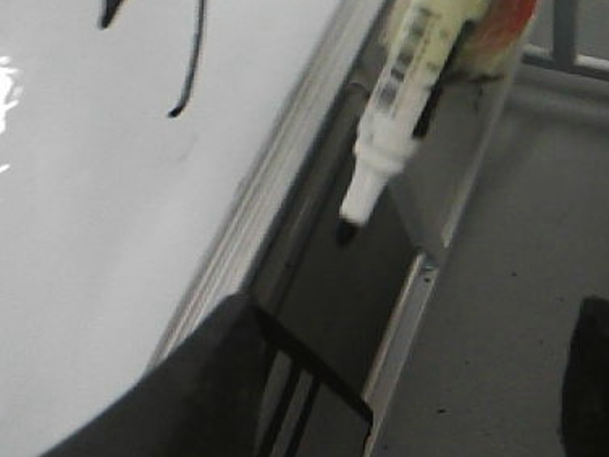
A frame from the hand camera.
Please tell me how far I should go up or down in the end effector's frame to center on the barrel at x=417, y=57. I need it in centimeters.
up: 3
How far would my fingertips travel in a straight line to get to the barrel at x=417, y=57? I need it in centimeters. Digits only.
7
